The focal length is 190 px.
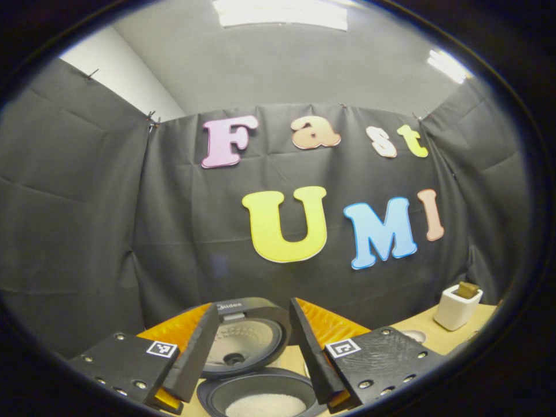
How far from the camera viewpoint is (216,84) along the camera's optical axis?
1.87 meters

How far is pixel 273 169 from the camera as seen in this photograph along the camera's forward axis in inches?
32.13

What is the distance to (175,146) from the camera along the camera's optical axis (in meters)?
0.85

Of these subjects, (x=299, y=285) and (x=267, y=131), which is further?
(x=267, y=131)

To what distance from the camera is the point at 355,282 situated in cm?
68.0

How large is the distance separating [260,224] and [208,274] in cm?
31.5

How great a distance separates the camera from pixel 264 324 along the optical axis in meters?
0.27

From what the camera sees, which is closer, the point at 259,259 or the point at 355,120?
the point at 259,259

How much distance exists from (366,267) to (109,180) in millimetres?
1219

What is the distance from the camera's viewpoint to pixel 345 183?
79.8cm

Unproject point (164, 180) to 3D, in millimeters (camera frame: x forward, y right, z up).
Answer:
(780, -556, 163)

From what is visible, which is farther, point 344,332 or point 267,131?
point 267,131

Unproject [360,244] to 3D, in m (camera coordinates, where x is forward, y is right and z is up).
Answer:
(0.718, 0.354, -0.169)

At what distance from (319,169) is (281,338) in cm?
74.9

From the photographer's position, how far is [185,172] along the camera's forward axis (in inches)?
31.57

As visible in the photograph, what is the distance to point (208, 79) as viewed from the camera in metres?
1.76

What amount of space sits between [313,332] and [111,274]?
79.8 cm

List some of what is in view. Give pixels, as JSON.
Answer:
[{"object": "lid", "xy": [244, 339]}]
